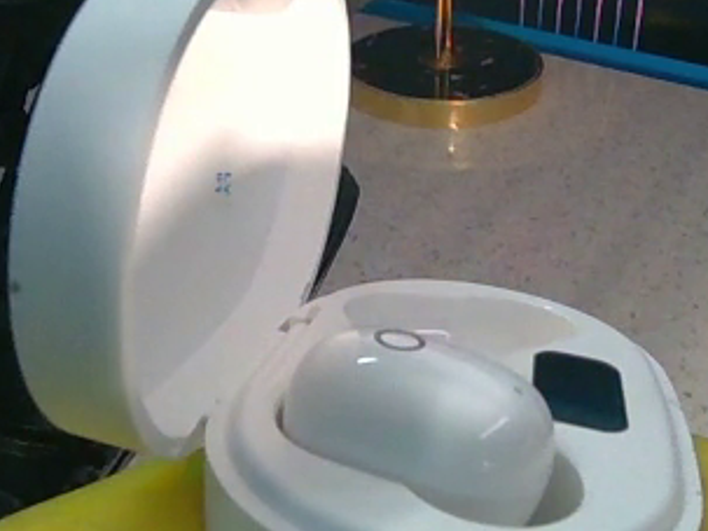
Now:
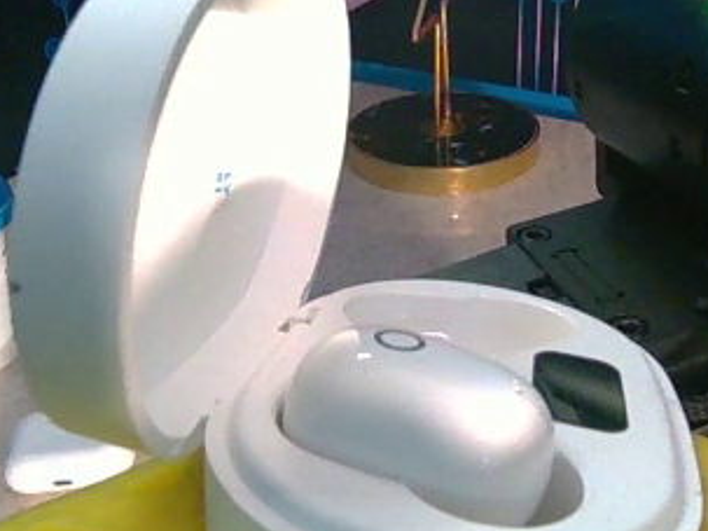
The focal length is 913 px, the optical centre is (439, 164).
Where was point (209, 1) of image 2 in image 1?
on the gripper
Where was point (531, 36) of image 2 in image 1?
out of view
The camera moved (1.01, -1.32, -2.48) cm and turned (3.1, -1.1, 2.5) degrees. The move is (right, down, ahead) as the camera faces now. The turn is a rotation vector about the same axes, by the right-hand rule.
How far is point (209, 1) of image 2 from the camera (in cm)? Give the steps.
In image 1: it moves with the camera, so can't triangulate
Depth by eye: about 6.2 cm
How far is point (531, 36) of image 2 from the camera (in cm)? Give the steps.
In image 1: out of view, so can't triangulate
Depth by eye: about 84.8 cm
